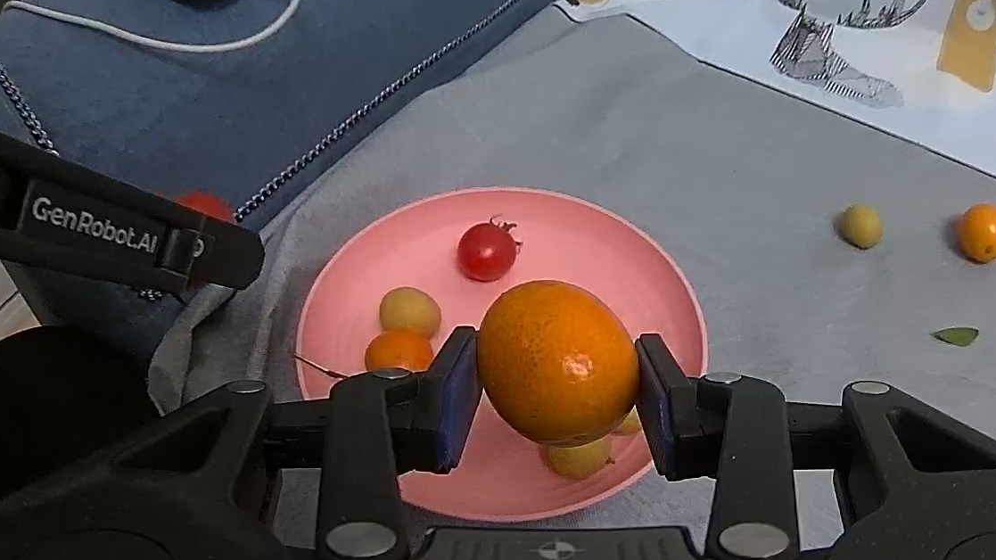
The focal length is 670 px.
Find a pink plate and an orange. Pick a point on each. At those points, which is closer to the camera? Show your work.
Pink plate: at (577, 242), depth ~ 37.7 cm
Orange: at (557, 366), depth ~ 12.3 cm
Compare the depths: 12.3 < 37.7
Closer: orange
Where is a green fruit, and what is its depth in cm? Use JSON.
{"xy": [860, 226], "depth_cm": 39.9}
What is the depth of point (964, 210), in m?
0.425
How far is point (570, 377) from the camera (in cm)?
12.2
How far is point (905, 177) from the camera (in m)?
0.452
